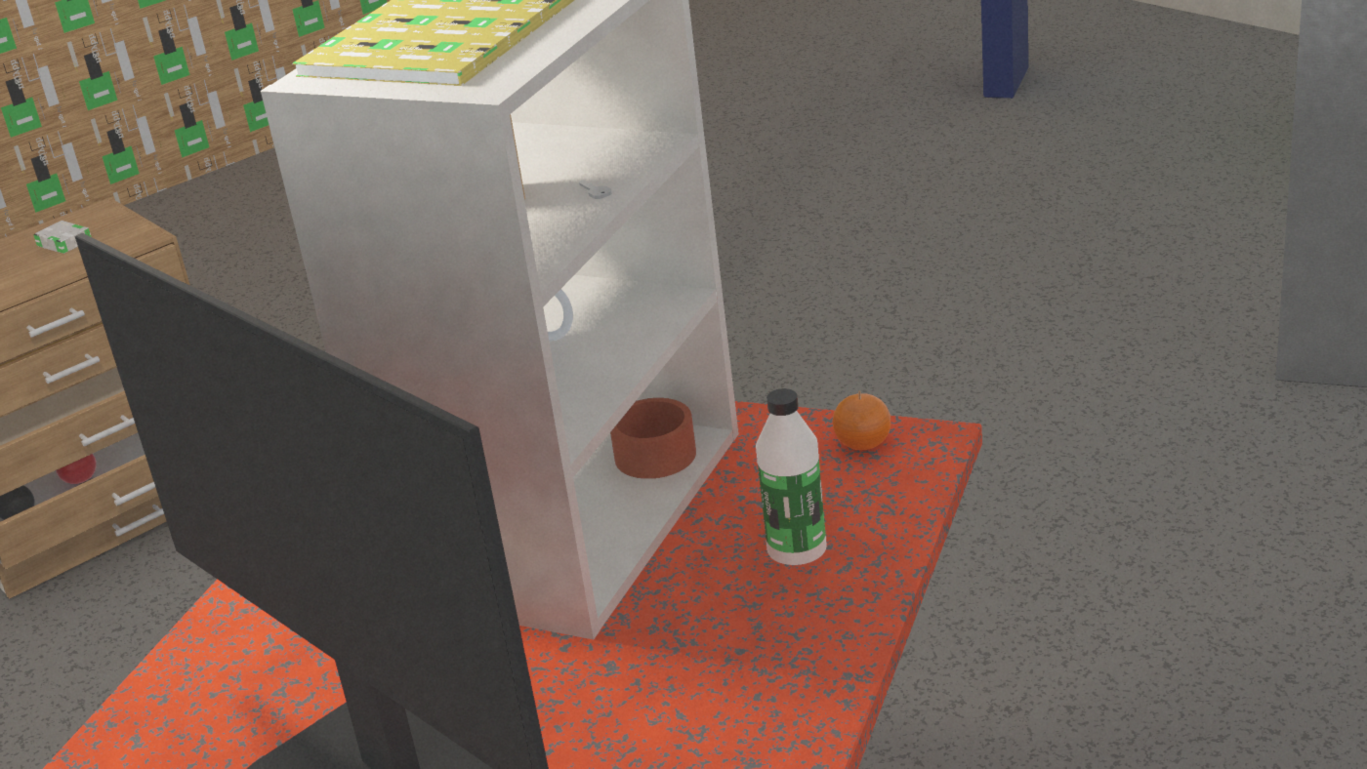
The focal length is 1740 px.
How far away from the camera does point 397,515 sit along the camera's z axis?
127.2cm

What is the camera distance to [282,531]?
1.44 m

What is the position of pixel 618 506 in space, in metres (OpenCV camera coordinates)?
(-0.070, 0.131, 1.870)

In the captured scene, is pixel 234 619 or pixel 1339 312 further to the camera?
pixel 1339 312

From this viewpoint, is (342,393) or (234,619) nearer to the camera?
(342,393)

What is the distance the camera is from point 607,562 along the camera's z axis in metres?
1.79

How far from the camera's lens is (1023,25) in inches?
188.38

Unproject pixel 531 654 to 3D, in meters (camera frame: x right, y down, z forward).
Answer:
(-0.148, 0.262, 1.695)

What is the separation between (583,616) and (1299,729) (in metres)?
1.36

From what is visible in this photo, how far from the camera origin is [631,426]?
196.3cm

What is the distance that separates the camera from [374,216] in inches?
60.49

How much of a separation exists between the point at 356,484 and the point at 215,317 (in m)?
0.18

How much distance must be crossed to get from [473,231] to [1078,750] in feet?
4.88

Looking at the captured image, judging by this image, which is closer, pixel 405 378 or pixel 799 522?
pixel 405 378

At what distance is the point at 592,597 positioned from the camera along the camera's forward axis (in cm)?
169.0

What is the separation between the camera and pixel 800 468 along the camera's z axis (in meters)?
1.71

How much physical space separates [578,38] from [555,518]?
44.4 centimetres
